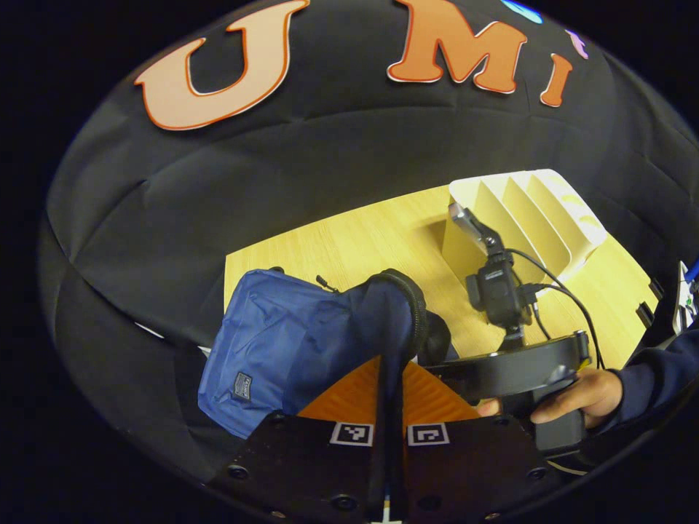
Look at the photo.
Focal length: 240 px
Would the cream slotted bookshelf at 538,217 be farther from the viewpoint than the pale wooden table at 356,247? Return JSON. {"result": false}
